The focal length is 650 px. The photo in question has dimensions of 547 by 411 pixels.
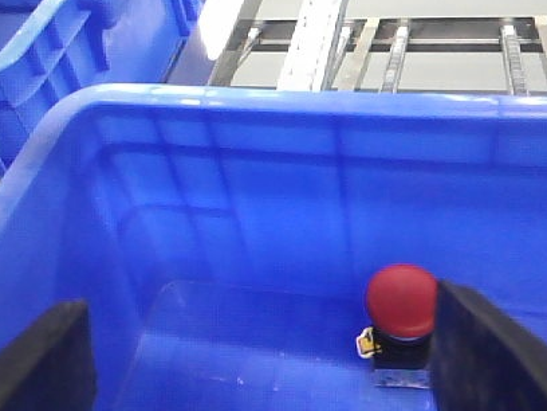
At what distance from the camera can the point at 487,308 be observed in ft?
0.348

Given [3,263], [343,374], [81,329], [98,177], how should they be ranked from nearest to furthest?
[81,329]
[3,263]
[98,177]
[343,374]

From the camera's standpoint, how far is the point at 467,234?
0.332m

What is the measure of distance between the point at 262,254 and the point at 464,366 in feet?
0.933

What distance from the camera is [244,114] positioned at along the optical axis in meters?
0.302

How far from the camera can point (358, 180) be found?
31.9 cm

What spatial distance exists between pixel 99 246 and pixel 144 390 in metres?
0.092

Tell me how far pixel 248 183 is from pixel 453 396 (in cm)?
23.7

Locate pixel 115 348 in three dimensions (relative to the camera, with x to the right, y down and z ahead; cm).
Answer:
(-9.0, 8.1, 38.0)

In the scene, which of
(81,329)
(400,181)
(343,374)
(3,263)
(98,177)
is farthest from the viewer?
(343,374)

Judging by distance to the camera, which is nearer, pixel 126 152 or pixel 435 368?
pixel 435 368

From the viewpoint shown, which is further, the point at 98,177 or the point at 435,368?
the point at 98,177

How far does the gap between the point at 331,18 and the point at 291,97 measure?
1.102 feet

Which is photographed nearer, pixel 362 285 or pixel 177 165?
pixel 177 165

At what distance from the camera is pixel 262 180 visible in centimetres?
33.5

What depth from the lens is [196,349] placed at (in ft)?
1.304

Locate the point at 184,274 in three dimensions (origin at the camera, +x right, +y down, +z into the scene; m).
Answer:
(-0.057, 0.044, 0.420)

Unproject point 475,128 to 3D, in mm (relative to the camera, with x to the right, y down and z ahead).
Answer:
(85, -33, 278)

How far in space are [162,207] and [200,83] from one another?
0.218 meters

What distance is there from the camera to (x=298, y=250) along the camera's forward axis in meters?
0.374

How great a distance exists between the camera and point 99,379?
0.364 meters

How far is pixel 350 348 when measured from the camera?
384 millimetres

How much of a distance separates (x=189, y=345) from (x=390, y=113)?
0.197m
